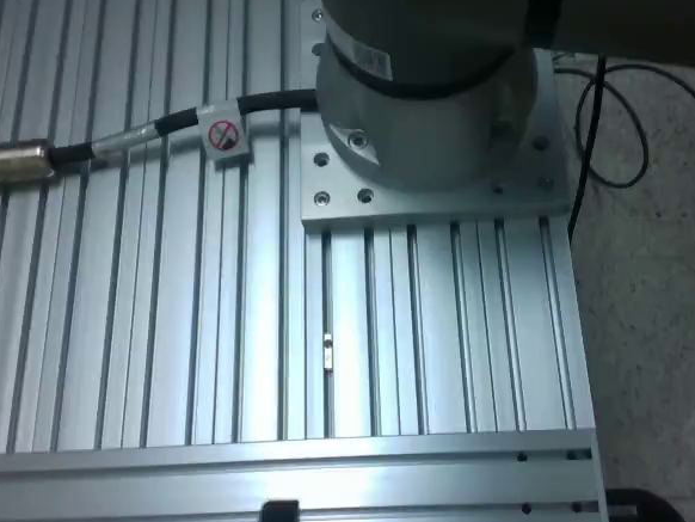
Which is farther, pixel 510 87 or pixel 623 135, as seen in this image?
pixel 623 135

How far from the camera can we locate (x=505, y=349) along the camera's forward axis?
47.0 centimetres

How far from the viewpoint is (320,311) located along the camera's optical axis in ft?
1.608

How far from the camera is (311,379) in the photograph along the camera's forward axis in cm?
47.4

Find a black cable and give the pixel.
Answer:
(121, 137)

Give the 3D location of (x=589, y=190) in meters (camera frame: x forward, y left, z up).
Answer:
(1.405, -0.465, 0.136)

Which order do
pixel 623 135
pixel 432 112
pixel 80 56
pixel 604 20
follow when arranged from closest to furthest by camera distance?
pixel 604 20 → pixel 432 112 → pixel 80 56 → pixel 623 135

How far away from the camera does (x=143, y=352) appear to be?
19.54 inches

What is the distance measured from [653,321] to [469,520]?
3.256ft

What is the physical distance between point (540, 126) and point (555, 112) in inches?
0.62

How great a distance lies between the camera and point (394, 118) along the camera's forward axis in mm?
427

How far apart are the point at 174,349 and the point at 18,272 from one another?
0.134 m

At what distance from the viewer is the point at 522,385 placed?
460mm

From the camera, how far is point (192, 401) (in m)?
0.482

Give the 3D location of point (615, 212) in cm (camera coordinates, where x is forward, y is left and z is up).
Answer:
(138.5, -50.8, 9.3)

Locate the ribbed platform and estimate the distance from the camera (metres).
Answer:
(157,335), 0.500 metres

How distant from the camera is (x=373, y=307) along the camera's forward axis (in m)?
0.490

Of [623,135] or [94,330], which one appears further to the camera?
[623,135]

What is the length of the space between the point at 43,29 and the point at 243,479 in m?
0.405
